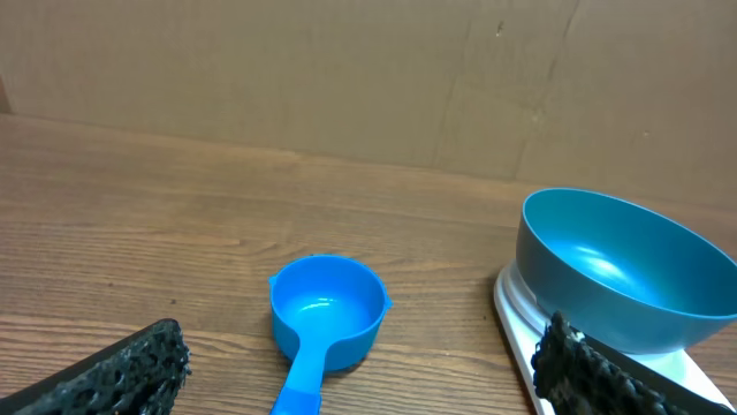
1. Left or right: where is the blue bowl at pixel (638, 280) relative to the jaws?
A. left B. right
B
2. Tell me the sideways distance I'd have to cover to line up with the white scale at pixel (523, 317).
A. left by 5.1 in B. right by 5.1 in
B
3. What's the lateral misalignment of the small blue scoop at pixel (331, 303) relative to the jaws?
A. left by 1.3 in B. right by 1.3 in
A
4. What forward advance puts the fingertips level with the white scale?
A. 6.8 in B. 11.3 in
A
5. Project the fingertip-to-blue bowl at pixel (638, 280) vector onto the approach axis: how long is it?
A. 8.5 in B. 4.9 in
A
